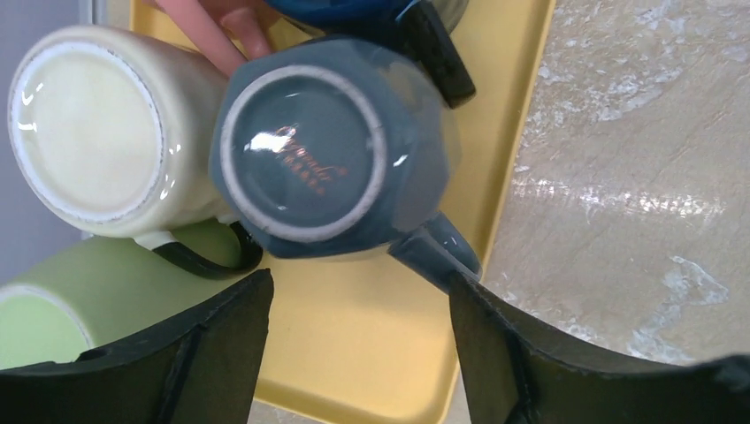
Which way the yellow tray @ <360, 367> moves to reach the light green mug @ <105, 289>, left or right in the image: left.
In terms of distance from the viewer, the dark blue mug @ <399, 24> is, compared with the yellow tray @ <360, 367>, closer.
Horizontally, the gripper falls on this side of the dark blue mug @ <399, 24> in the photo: left
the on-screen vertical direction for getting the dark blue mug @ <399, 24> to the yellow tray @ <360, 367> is down
